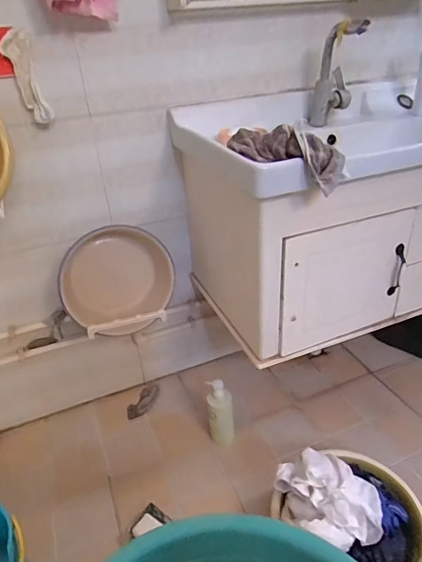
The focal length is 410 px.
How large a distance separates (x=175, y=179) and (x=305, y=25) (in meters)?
0.518

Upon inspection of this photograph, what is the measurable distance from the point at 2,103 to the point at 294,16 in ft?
2.422

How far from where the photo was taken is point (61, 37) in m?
0.862

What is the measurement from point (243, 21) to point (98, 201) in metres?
0.569

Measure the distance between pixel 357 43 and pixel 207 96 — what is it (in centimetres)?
47.3

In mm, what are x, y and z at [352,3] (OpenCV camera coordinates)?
(354, -695, 1035)

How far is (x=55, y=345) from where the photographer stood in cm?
120.7

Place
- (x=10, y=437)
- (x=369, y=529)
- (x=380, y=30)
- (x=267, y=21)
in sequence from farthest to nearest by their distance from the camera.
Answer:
1. (x=10, y=437)
2. (x=380, y=30)
3. (x=267, y=21)
4. (x=369, y=529)

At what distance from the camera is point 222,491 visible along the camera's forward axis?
42.21 inches

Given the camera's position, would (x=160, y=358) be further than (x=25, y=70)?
Yes

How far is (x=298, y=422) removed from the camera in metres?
1.286

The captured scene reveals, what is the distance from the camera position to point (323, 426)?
127.9 centimetres

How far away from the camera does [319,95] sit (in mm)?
1073

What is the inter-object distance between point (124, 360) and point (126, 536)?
49.8 centimetres

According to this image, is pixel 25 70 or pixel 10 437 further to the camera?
pixel 10 437

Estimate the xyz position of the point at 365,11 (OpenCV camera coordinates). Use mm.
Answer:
(391, -680, 1043)

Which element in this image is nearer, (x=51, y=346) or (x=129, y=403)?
(x=51, y=346)

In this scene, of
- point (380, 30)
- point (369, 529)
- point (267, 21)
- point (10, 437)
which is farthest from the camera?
point (10, 437)

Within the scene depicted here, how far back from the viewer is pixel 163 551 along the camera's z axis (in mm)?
507

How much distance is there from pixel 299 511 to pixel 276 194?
2.172 feet

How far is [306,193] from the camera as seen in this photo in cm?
76.7

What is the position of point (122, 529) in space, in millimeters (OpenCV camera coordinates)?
(-217, 608, 1013)

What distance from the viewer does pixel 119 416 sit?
133.6 centimetres
